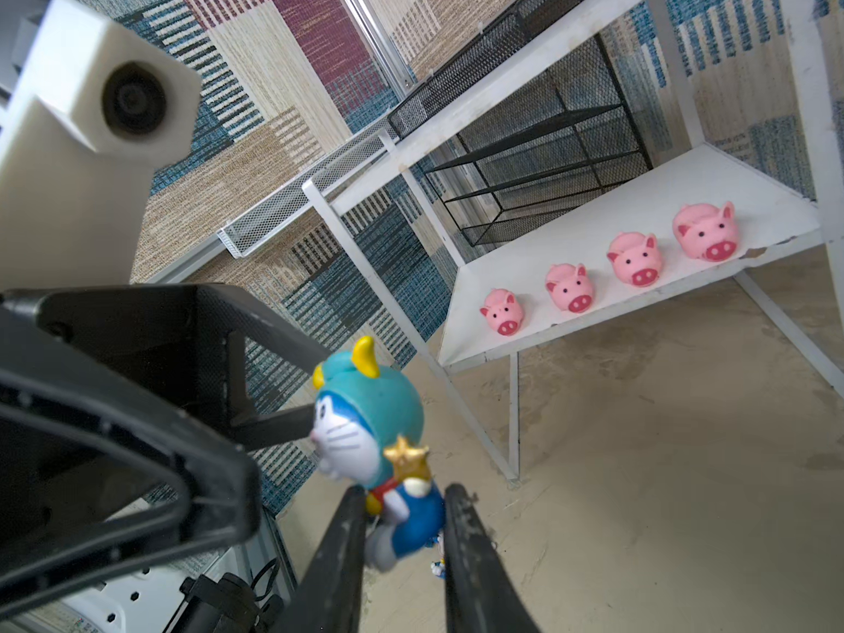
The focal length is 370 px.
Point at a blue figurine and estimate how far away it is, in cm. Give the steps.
Position in the image: (369, 422)
Edge pixels: (330, 476), (422, 430)
Span in pixels = sqrt((422 - 330)**2 + (476 - 430)**2) = 103 px
Real span ~ 2.4 cm
Depth = focal length * real span / span in pixels = 370 * 2.4 / 103 = 8.6 cm
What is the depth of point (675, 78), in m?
0.361
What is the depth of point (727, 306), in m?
0.412
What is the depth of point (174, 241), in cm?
61.2
